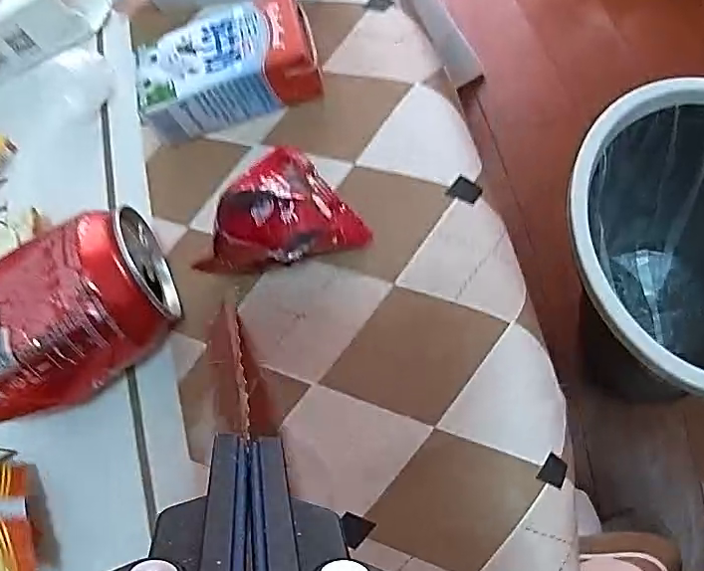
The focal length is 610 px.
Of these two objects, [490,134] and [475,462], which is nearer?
[475,462]

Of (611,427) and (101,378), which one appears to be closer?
(101,378)

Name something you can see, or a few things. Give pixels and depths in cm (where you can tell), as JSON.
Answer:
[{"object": "brown snack wrapper", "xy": [237, 367]}, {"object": "crushed red can", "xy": [43, 317], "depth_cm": 21.8}, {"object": "red wrapper", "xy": [287, 223], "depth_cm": 23.9}]

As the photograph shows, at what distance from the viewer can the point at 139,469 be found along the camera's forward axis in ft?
0.82

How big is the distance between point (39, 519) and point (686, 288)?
64.5cm

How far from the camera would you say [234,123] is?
29.7cm

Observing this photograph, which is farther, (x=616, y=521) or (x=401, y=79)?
(x=616, y=521)

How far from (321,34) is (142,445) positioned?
0.22 metres

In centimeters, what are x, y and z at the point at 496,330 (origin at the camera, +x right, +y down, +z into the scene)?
(5.7, 1.7, 23.7)

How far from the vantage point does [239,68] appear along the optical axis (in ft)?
0.88

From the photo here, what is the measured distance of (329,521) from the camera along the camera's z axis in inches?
3.83

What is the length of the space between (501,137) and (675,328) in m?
0.32

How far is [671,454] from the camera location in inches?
23.38

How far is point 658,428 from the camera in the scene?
0.61 meters

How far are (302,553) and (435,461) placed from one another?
144 mm

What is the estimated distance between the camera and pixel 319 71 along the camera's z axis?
0.29 meters

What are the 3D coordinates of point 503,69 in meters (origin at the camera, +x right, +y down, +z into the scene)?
(0.215, -0.292, 0.791)

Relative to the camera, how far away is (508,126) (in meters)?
0.76
